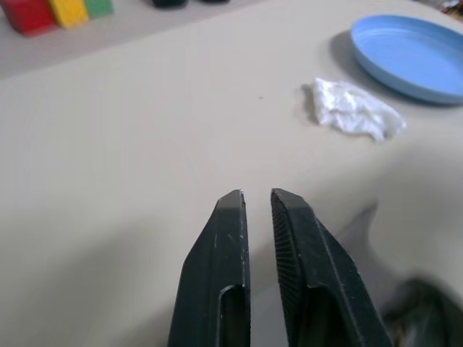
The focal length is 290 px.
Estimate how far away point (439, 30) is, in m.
0.42
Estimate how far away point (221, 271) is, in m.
0.06
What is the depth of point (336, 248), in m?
0.07
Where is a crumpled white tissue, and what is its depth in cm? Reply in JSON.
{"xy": [354, 109], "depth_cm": 29.0}
